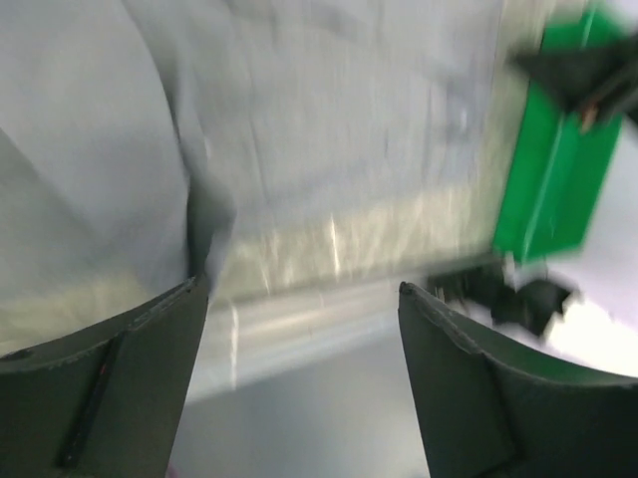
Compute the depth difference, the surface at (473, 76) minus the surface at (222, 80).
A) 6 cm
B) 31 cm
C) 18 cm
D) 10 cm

C)

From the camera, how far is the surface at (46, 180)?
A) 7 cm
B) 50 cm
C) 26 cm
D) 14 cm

C)

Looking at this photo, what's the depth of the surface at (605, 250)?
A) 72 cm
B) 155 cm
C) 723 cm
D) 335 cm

A)

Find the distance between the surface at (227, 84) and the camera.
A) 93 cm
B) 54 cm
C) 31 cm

C)

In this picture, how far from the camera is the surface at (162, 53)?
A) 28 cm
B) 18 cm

A)

